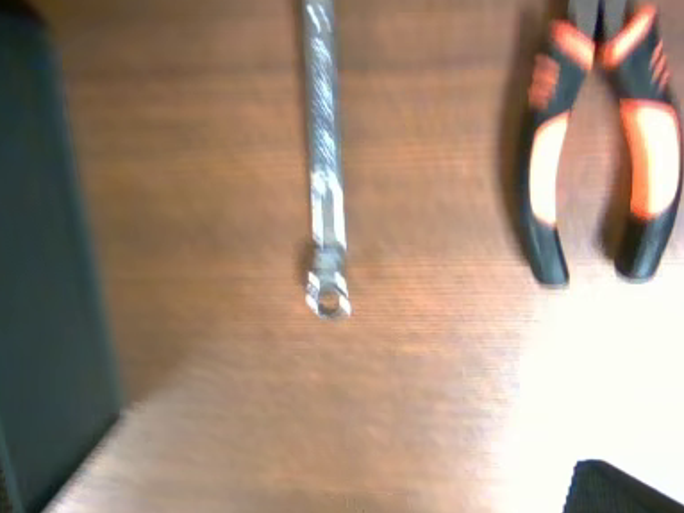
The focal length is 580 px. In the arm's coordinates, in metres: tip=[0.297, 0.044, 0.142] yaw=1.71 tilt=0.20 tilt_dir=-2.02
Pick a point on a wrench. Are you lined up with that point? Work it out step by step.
Wrench: at (329, 301)
Going straight down, the gripper lands at: (350, 244)
Offset right in the picture ≈ -0.009 m
Offset up in the picture ≈ -0.026 m
Picture right, in the arm's axes = (cos(yaw), sin(yaw)) = (cos(1.71), sin(1.71)) = (-0.139, 0.990)
Picture up, in the arm's axes = (-sin(yaw), cos(yaw)) = (-0.990, -0.139)
Move = offset right × picture right + offset up × picture up = -0.009 × (-0.139, 0.990) + (-0.026) × (-0.990, -0.139) = (0.027, -0.005) m
New position = tip + move = (0.297, 0.044) + (0.027, -0.005) = (0.324, 0.039) m
Length of the move = √(0.027² + (-0.005)²) = 0.027 m
Lined up (within 0.02 m)? 0.027 ≥ 0.02, so no
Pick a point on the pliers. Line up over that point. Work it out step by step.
Pliers: at (631, 59)
Going straight down, the gripper lands at: (350, 244)
Offset right in the picture ≈ 0.089 m
Offset up in the picture ≈ 0.071 m
Picture right, in the arm's axes = (cos(yaw), sin(yaw)) = (cos(1.71), sin(1.71)) = (-0.139, 0.990)
Picture up, in the arm's axes = (-sin(yaw), cos(yaw)) = (-0.990, -0.139)
Move = offset right × picture right + offset up × picture up = 0.089 × (-0.139, 0.990) + 0.071 × (-0.990, -0.139) = (-0.083, 0.078) m
New position = tip + move = (0.297, 0.044) + (-0.083, 0.078) = (0.214, 0.122) m
Length of the move = √((-0.083)² + 0.078²) = 0.114 m
Lined up before moving (within 0.02 m)? 0.114 ≥ 0.02, so no
